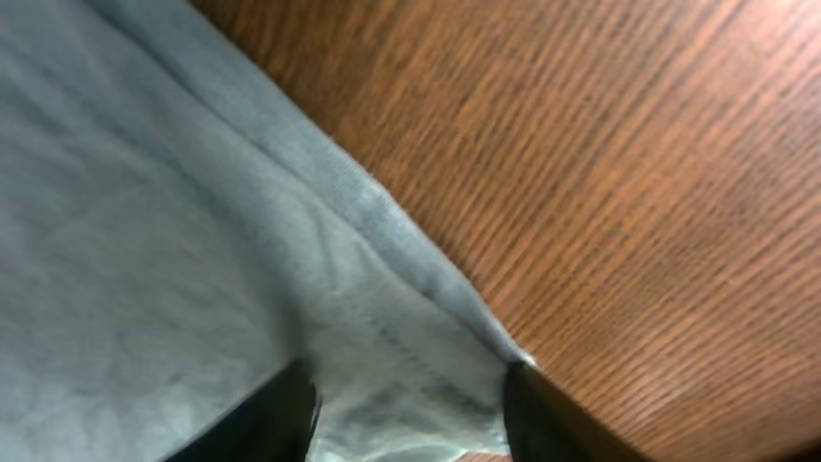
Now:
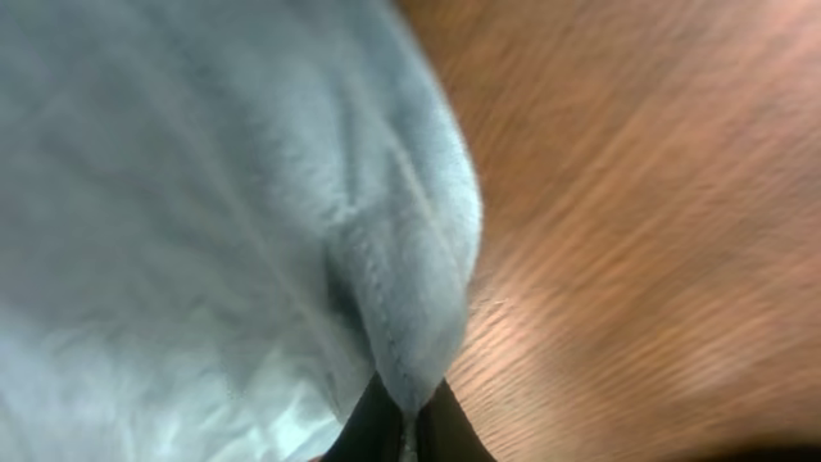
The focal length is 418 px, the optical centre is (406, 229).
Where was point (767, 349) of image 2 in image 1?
[658, 402]
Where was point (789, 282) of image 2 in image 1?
[659, 350]
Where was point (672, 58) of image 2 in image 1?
[541, 203]
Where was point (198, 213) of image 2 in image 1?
[189, 307]
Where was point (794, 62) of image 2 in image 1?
[618, 207]
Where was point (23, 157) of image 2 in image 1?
[41, 265]
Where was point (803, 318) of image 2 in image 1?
[676, 377]
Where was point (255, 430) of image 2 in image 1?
out of view
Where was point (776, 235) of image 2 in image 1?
[640, 316]
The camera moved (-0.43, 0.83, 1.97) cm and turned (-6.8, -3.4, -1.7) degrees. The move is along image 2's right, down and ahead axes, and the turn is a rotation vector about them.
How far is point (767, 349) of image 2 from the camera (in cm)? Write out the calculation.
Same point in image 1: (658, 402)
Lens distortion: small
Without the rotation = (658, 402) rotated by (6.8, 3.4, 1.7) degrees = (677, 359)
Shift in x = 677 − 767 = -90 px
Pixels from centre = 677 − 406 = 271 px
Depth = (focal length × move right − pixels from centre × move ahead) / shift = (418 × (-0.43) − 271 × 1.97) / (-90) = (-179.74 − 533.87) / (-90) = -713.61 / (-90) = 7.9 cm
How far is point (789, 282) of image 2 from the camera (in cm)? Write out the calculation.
Same point in image 1: (659, 350)
Lens distortion: small
Without the rotation = (659, 350) rotated by (6.8, 3.4, 1.7) degrees = (683, 309)
Shift in x = 683 − 789 = -106 px
Pixels from centre = 683 − 406 = 277 px
Depth = (focal length × move right − pixels from centre × move ahead) / shift = (418 × (-0.43) − 277 × 1.97) / (-106) = (-179.74 − 545.69) / (-106) = -725.43 / (-106) = 6.8 cm
